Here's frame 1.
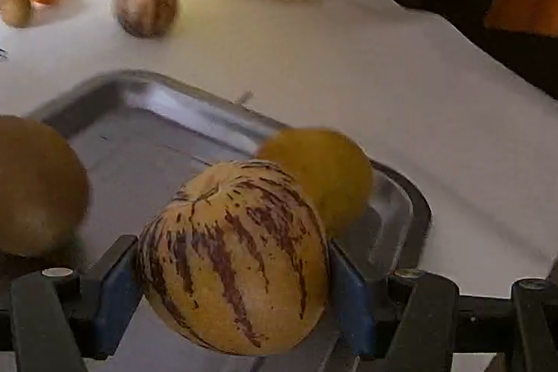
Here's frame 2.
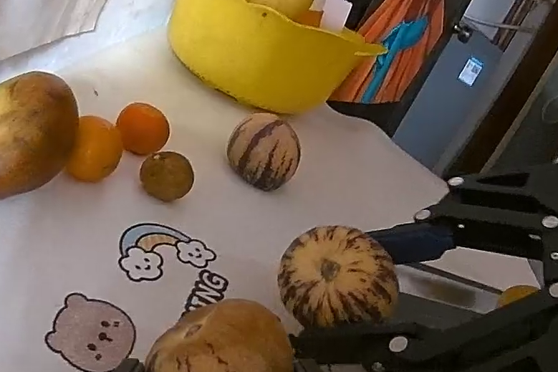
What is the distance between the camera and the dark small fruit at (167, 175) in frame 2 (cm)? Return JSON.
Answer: {"value_cm": 27.7}
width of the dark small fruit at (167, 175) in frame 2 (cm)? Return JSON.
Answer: {"value_cm": 2.9}
